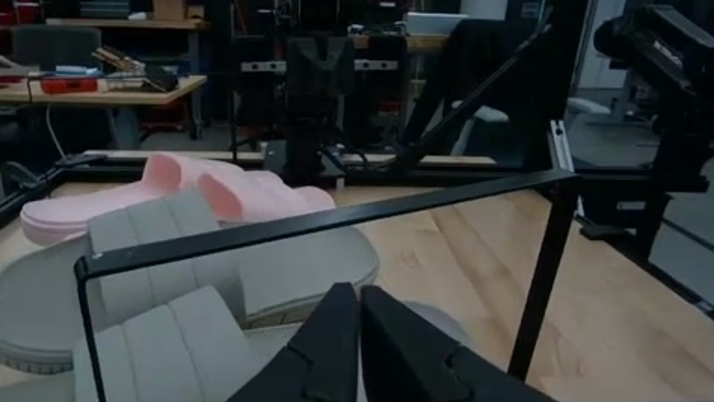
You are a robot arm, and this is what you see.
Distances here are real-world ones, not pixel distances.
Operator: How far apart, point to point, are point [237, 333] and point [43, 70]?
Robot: 291.9cm.
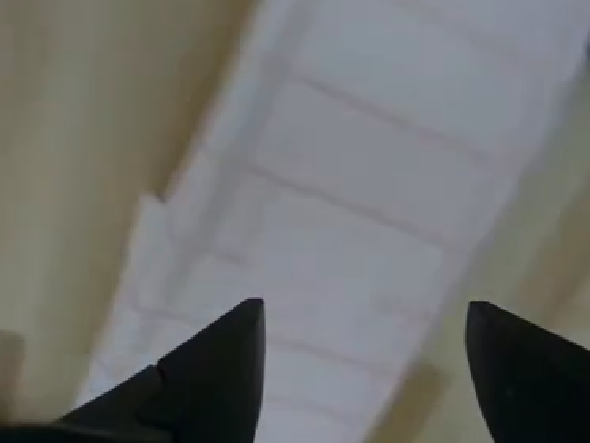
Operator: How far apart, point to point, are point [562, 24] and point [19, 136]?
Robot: 19.7cm.
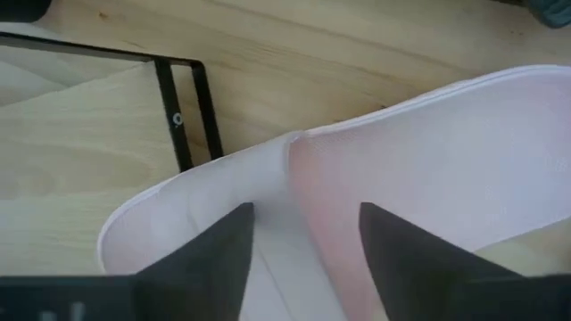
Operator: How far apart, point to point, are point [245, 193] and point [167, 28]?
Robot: 15.8cm.
